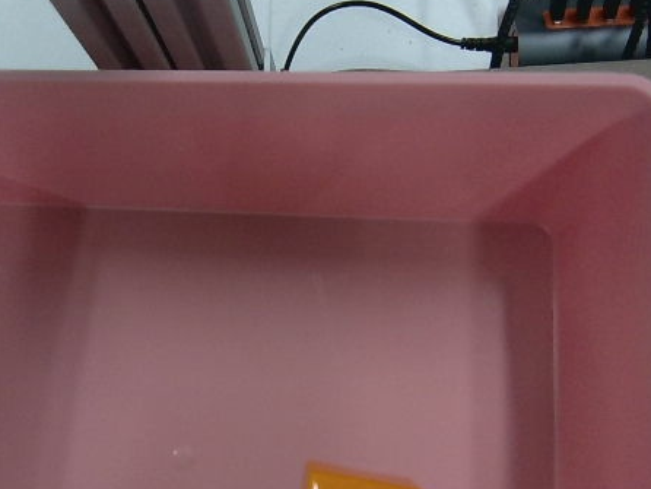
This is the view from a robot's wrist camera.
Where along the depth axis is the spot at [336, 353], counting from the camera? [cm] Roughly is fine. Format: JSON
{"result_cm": 29}

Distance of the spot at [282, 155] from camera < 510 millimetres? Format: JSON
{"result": true}

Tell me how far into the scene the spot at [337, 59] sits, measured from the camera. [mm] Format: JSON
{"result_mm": 459}

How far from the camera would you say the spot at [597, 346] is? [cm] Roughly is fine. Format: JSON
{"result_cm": 24}

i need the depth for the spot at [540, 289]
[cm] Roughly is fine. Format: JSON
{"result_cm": 29}

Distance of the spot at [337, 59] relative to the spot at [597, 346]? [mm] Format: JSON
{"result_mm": 287}

